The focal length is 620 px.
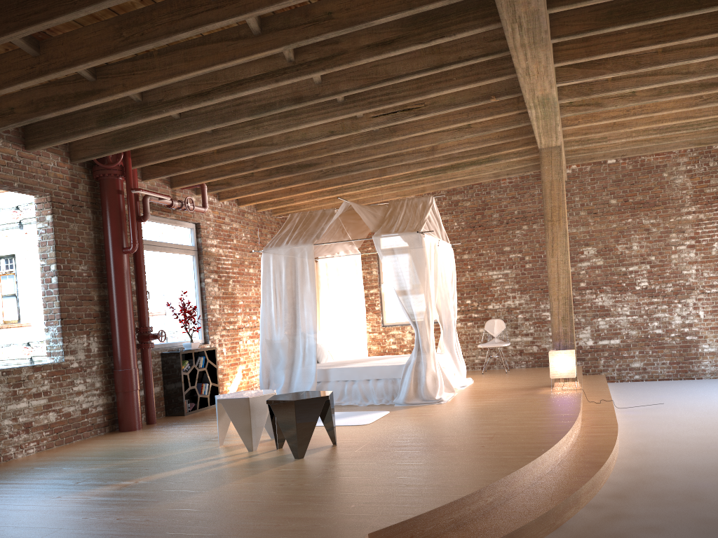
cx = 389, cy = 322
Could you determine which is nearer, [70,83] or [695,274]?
[70,83]

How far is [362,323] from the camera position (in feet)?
32.2

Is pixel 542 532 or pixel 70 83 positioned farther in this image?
pixel 70 83

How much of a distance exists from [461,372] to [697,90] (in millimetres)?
4561

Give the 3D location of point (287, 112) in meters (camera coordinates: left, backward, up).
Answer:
(1.12, -6.73, 2.29)

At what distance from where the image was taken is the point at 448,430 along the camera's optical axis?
581 cm

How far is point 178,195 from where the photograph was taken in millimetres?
8728

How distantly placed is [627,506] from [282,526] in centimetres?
237

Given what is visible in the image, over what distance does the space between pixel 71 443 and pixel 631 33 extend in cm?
695

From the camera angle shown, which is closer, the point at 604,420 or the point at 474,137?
the point at 604,420

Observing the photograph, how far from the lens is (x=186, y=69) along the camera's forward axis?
5068 mm

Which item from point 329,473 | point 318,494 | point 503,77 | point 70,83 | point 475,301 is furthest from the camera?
point 475,301

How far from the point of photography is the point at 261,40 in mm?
4861

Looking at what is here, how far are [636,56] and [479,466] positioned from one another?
4.50 m

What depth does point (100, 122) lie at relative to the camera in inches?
238

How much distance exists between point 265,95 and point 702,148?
23.6 ft

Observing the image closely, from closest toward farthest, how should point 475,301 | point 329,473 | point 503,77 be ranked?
1. point 329,473
2. point 503,77
3. point 475,301

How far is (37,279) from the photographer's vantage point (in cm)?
2003

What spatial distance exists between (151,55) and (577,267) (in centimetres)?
749

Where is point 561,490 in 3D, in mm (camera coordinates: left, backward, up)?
(-1192, -4262, -1156)

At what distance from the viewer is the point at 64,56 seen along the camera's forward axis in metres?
4.71

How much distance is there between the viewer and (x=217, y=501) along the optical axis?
13.3ft

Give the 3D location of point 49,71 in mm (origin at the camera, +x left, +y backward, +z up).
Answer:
(2629, -4763, 1932)
